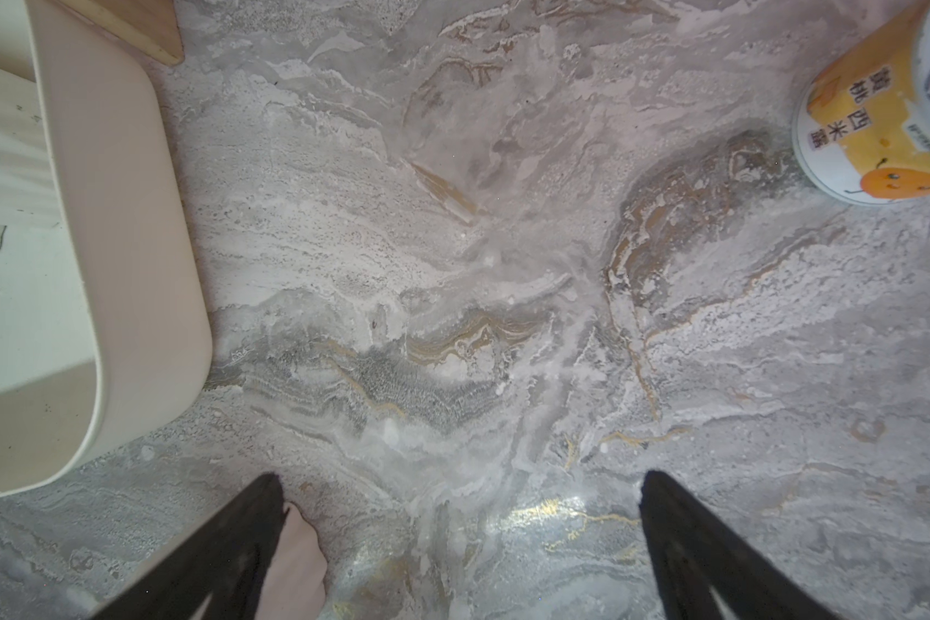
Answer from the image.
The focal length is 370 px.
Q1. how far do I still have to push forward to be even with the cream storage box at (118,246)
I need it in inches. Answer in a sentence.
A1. Along where the gripper points, the separation between its tips and the cream storage box at (118,246) is 4.5 in.

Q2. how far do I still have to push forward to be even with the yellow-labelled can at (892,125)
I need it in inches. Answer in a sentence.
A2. Along where the gripper points, the separation between its tips and the yellow-labelled can at (892,125) is 3.7 in.

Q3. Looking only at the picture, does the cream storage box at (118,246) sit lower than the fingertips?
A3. No.

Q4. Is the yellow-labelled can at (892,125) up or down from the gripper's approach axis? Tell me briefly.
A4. Shift up.

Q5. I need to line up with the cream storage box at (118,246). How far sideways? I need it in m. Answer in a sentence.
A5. Seen from the wrist camera, the cream storage box at (118,246) is offset from the fingertips by 0.176 m to the left.

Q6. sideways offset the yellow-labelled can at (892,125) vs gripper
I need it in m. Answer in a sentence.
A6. Measured sideways from the fingers, the position of the yellow-labelled can at (892,125) is 0.168 m to the right.

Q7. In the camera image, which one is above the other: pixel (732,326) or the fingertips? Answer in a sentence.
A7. In the camera image, pixel (732,326) is above the fingertips.

